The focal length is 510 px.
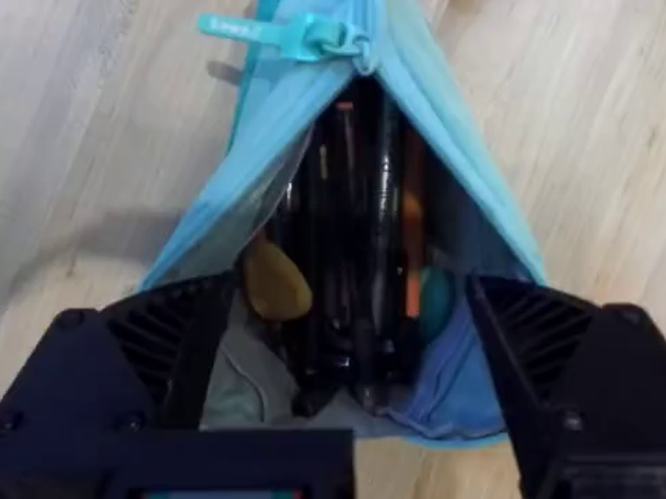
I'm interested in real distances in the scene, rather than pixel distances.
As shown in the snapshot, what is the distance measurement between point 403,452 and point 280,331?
0.354ft

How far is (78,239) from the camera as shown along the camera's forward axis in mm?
246

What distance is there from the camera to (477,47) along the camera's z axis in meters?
0.269

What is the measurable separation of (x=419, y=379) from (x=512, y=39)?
188mm

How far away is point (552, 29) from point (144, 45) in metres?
0.214

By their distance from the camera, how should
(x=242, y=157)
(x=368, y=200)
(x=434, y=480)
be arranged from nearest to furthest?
(x=242, y=157)
(x=368, y=200)
(x=434, y=480)

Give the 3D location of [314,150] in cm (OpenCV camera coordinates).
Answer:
(-0.8, -4.4, 22.6)

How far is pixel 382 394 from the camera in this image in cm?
24.0

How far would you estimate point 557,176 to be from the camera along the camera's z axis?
0.286 m

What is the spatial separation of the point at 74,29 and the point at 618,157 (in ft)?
0.968

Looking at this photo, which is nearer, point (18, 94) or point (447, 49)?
point (18, 94)

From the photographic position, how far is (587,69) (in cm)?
28.2

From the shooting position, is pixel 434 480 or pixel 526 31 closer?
pixel 526 31

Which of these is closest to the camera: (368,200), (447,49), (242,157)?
(242,157)

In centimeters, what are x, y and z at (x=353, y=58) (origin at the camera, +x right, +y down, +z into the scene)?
(0.8, -7.4, 19.5)

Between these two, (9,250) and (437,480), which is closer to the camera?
(9,250)

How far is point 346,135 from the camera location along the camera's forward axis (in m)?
0.223

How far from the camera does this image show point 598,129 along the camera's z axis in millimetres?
287

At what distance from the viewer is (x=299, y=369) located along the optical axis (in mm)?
245

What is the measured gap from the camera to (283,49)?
20.8 centimetres

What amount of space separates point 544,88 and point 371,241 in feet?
0.462

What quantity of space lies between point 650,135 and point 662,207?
44 mm

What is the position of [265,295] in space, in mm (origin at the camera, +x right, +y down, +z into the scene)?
(-31, 22, 239)
